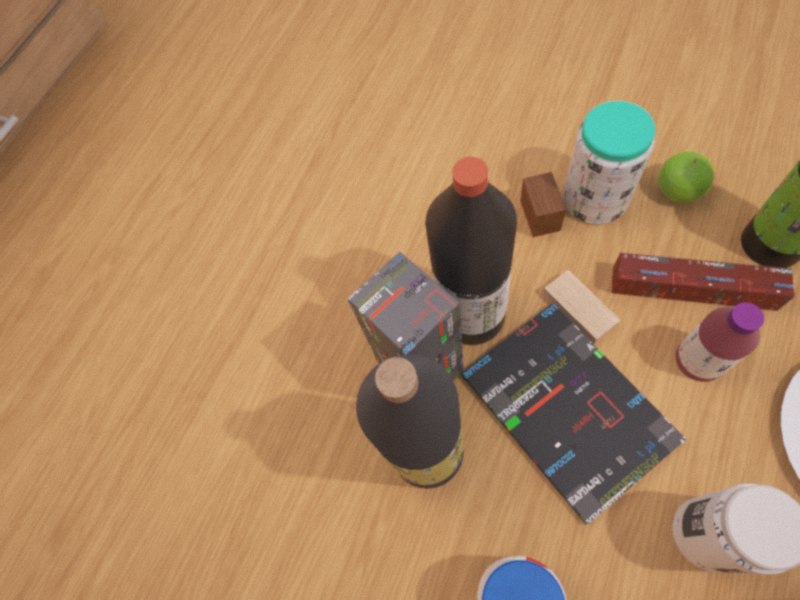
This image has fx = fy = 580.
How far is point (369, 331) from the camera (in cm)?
59.9
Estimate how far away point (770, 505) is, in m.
0.507
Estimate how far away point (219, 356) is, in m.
0.787
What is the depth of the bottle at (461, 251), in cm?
55.2
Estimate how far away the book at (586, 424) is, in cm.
66.2
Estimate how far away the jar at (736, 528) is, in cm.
53.3
